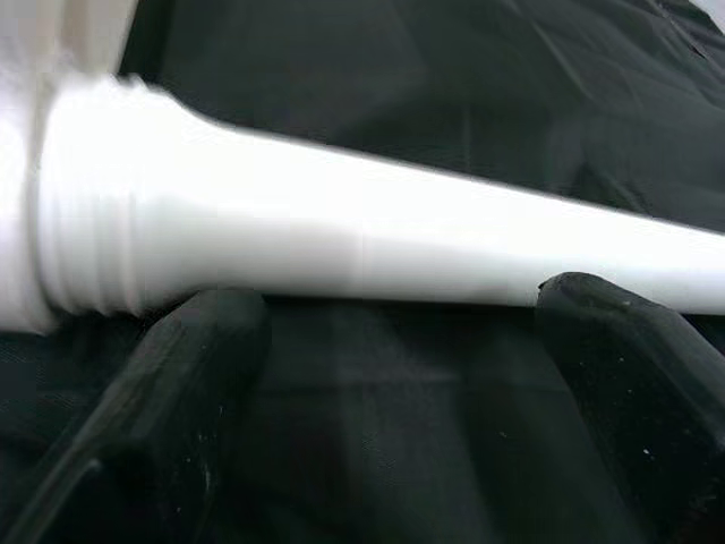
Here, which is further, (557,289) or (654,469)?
(557,289)

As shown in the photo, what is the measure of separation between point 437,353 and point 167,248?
0.08 m

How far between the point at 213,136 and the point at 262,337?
0.04 metres

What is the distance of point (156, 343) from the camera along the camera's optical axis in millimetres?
66

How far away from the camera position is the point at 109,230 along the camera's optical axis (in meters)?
0.08

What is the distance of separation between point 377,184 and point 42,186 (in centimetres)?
6.5

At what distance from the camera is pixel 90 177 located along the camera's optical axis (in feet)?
0.25

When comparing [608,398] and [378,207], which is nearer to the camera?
[608,398]

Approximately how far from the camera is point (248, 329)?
0.08m

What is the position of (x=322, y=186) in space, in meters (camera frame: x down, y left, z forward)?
(-0.018, 0.010, 0.100)

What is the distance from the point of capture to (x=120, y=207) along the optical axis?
78 mm

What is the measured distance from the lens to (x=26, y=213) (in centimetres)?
7.3

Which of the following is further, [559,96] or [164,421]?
[559,96]

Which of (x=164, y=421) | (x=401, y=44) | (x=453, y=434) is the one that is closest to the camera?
(x=164, y=421)

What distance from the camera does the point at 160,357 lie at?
0.06 m

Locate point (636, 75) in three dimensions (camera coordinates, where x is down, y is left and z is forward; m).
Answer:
(-0.131, -0.181, 0.304)

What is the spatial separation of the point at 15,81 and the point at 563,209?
0.418 ft

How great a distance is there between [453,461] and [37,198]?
0.10 meters

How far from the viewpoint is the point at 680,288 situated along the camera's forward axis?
0.15 metres

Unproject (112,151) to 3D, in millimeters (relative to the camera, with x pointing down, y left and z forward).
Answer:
(-21, 45, 81)

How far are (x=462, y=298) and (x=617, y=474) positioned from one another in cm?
5.5

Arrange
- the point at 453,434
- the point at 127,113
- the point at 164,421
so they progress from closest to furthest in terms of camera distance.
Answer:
the point at 164,421, the point at 127,113, the point at 453,434

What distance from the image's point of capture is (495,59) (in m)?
0.23
